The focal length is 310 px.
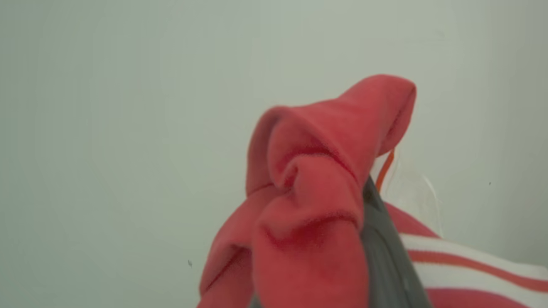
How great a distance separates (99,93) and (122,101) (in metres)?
0.023

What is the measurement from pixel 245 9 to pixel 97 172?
265 millimetres

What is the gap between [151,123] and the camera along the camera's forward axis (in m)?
0.383

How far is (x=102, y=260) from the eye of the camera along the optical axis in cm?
38.0

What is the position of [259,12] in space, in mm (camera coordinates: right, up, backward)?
(-18, 188, -407)

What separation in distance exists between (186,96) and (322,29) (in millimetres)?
212

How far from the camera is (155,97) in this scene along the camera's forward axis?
1.249ft

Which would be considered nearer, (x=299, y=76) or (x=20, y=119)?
(x=20, y=119)

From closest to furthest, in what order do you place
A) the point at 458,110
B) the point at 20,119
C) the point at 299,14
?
1. the point at 20,119
2. the point at 299,14
3. the point at 458,110

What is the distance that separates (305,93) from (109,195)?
0.275 metres

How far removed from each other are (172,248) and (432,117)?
1.628ft

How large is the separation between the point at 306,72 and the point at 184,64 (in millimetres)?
159

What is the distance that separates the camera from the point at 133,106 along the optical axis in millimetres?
375

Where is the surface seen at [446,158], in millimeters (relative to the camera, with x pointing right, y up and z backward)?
(343, -9, -558)

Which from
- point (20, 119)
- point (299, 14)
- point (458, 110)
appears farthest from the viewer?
point (458, 110)

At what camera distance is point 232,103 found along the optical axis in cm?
40.9

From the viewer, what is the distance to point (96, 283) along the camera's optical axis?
380 mm

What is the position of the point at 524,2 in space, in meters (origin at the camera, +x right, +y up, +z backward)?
(0.547, 0.338, -0.574)

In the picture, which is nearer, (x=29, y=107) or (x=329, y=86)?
(x=29, y=107)

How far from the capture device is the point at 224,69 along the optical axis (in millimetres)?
400

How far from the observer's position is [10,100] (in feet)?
1.129

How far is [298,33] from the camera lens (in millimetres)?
423

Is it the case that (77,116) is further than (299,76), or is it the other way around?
(299,76)
